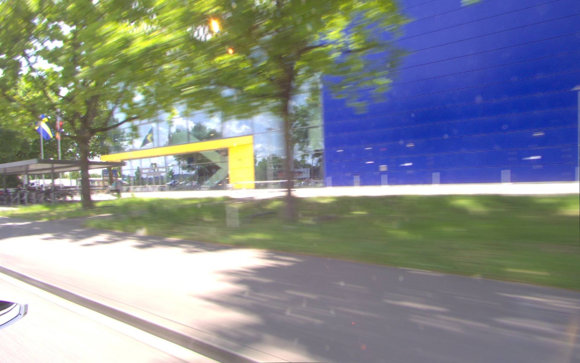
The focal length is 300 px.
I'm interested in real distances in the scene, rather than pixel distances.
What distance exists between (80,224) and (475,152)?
22.1 meters

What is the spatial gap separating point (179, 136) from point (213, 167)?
314 inches

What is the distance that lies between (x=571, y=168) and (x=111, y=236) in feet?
76.9

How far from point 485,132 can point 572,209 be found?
1312 centimetres

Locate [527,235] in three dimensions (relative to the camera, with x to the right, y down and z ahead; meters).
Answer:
(4.71, 0.93, 5.89)

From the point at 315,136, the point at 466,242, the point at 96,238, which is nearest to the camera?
the point at 466,242

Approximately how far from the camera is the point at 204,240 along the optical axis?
23.1ft

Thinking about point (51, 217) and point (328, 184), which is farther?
point (328, 184)

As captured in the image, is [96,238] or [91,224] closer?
[96,238]

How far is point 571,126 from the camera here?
17.4 meters

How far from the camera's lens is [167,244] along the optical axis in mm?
6873

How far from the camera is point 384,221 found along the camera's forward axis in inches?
332

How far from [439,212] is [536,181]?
554 inches

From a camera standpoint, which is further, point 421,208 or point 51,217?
point 51,217

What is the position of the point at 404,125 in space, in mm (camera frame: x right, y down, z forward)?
(8431, -4355, 21956)

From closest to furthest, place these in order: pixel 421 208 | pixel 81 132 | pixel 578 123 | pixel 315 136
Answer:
1. pixel 421 208
2. pixel 81 132
3. pixel 578 123
4. pixel 315 136

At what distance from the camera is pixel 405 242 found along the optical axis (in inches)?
243

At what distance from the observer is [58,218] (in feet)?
39.4

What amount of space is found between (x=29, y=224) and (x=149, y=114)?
6.16 metres

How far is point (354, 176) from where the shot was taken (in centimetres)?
2392

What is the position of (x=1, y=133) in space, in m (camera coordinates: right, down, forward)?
(-25.14, -4.47, 25.76)

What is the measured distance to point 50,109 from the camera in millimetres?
13610

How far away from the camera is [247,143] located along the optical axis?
2920 cm
